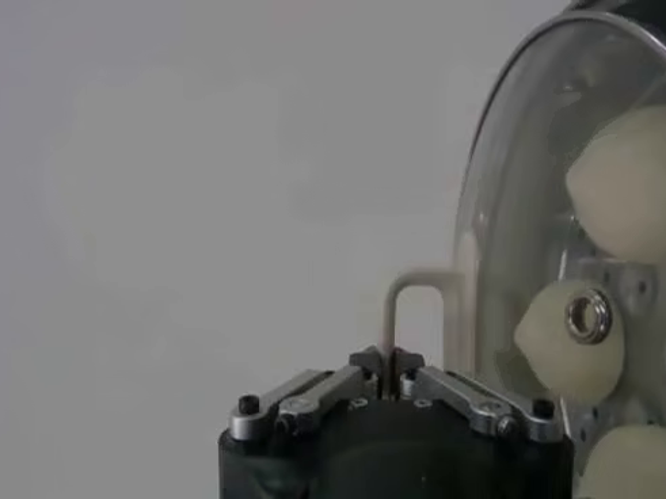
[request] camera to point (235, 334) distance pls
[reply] Point (235, 334) sits about 52.4 cm away.
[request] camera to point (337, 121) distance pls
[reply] Point (337, 121) sits about 55.9 cm away.
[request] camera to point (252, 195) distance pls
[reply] Point (252, 195) sits about 54.4 cm away.
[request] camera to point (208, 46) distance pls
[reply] Point (208, 46) sits about 57.1 cm away.
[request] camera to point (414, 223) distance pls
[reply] Point (414, 223) sits about 54.5 cm away.
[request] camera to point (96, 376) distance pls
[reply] Point (96, 376) sits about 52.9 cm away.
